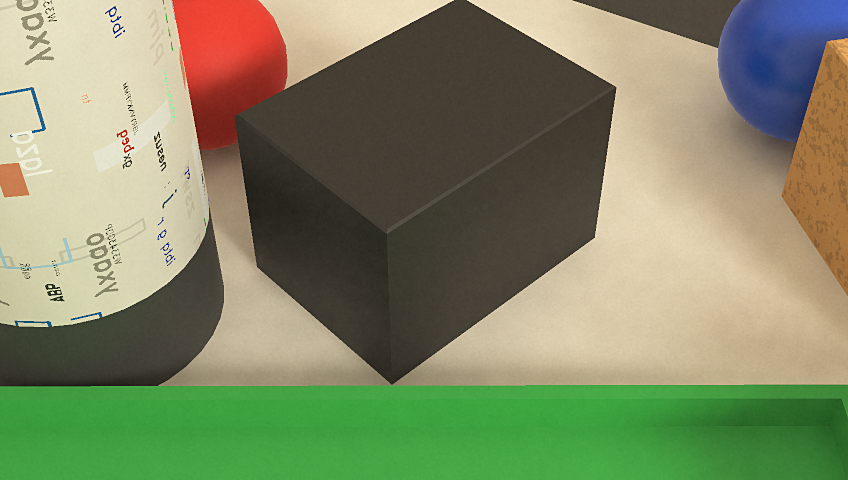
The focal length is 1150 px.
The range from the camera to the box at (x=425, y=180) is 33.8 centimeters.
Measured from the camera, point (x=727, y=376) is 37.4 centimeters away.
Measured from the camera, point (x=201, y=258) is 36.5 centimeters away.
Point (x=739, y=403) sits 34.8 centimeters from the camera.
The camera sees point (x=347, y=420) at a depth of 35.4 centimeters.
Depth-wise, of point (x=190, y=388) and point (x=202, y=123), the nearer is point (x=190, y=388).
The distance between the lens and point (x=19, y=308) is 33.2 centimeters.
